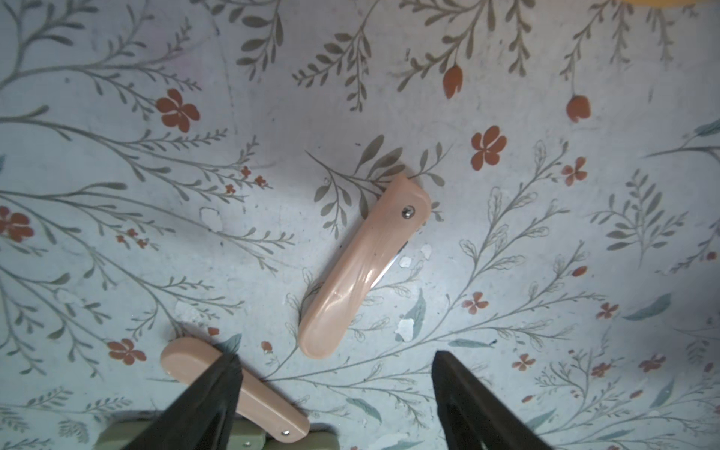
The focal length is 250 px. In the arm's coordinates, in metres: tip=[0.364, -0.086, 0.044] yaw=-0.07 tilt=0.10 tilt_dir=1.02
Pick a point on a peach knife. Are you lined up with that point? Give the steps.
Peach knife: at (362, 268)
Spot straight below the gripper: (340, 307)
Offset right in the picture ≈ 0.011 m
Offset up in the picture ≈ 0.019 m
Picture right, in the arm's axes = (cos(yaw), sin(yaw)) = (cos(-0.07), sin(-0.07)) = (0.998, -0.070)
Picture up, in the arm's axes = (-sin(yaw), cos(yaw)) = (0.070, 0.998)
Move = offset right × picture right + offset up × picture up = 0.011 × (0.998, -0.070) + 0.019 × (0.070, 0.998) = (0.012, 0.018) m
Target = tip + move = (0.364, -0.086) + (0.012, 0.018) = (0.376, -0.068) m
Length of the move = √(0.012² + 0.018²) = 0.022 m
Lined up (within 0.02 m)? 0.022 ≥ 0.02, so no
